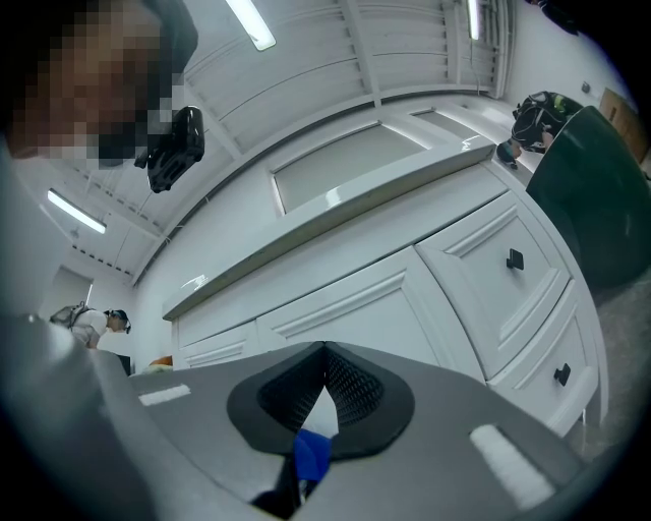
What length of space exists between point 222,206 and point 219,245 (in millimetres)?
643

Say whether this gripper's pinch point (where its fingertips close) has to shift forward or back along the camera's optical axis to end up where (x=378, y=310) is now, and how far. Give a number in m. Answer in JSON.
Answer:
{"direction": "forward", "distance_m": 0.095}

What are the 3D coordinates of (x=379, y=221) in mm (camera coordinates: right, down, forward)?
(93, -73, 251)

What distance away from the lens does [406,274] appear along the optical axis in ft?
0.668

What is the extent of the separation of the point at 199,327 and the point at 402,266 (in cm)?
43.6

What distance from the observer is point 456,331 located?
154mm

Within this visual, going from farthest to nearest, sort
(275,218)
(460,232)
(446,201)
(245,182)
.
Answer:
(245,182), (275,218), (446,201), (460,232)

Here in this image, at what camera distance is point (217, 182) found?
1626 millimetres

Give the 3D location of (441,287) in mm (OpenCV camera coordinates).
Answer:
(160, 33, 180)

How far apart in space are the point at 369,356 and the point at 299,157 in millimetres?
2123

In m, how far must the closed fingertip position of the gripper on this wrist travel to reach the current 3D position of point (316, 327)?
0.119

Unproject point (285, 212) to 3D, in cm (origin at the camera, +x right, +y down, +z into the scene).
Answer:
(-37.0, -47.3, 134.4)

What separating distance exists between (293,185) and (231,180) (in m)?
1.024

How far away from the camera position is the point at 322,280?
0.241 meters

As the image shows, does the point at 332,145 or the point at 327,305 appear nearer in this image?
the point at 327,305

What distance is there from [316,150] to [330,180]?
0.725 metres

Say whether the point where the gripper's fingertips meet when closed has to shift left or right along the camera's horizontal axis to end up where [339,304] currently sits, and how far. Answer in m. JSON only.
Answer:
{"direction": "right", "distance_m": 0.027}

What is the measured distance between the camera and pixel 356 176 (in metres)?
1.237

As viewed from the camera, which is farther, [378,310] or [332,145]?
[332,145]

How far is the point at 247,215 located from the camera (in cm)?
122.7

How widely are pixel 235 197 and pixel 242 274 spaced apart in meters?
1.617

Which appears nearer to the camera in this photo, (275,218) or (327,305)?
(327,305)

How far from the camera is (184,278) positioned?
1.235 meters

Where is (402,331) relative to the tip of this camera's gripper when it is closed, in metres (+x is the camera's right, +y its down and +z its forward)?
(0.108, 0.036, 0.075)

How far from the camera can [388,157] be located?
122.9 cm

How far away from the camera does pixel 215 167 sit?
1.514 m

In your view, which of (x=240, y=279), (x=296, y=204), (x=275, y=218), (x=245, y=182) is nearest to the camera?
(x=240, y=279)
